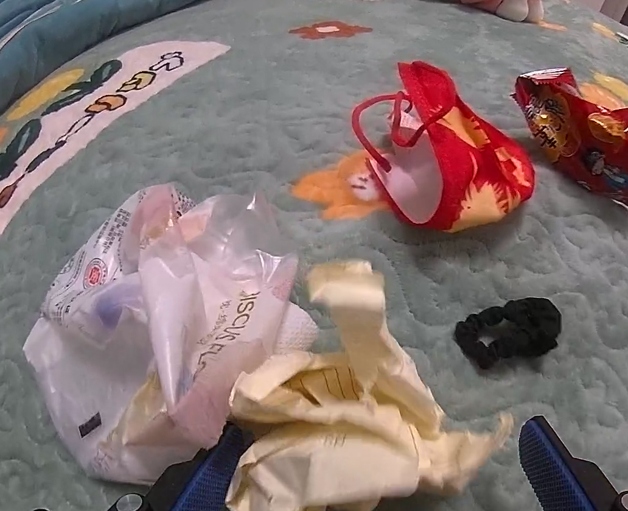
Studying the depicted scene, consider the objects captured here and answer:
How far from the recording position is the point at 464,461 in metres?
0.082

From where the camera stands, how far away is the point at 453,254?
0.578 feet

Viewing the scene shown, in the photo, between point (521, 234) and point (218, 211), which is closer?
point (218, 211)

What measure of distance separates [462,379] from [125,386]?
0.424 feet

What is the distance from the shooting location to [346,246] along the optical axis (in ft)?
0.596

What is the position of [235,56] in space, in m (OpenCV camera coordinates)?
(-0.085, -0.200, 0.333)

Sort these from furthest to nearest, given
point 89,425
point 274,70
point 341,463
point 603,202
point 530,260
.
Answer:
1. point 274,70
2. point 603,202
3. point 530,260
4. point 89,425
5. point 341,463

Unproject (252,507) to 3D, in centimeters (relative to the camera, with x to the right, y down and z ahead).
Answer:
(-1.9, 6.3, 8.0)

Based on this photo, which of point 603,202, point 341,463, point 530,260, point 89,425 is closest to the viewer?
point 341,463

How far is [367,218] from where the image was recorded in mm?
192

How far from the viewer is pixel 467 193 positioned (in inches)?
6.36

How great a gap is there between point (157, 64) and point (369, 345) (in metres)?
0.390

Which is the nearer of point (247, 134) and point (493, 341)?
point (493, 341)

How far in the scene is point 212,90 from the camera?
0.289m

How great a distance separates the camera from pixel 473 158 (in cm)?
15.9

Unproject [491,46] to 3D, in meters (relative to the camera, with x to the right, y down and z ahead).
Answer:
(0.187, -0.256, 0.354)

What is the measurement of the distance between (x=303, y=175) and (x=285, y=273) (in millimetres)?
103

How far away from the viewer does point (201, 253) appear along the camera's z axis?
12.2cm

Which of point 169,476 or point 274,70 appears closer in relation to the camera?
point 169,476

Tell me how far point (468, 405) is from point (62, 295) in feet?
0.569

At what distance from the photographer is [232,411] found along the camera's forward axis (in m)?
0.085

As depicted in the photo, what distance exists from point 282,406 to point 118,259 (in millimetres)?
84

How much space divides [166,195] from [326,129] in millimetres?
150
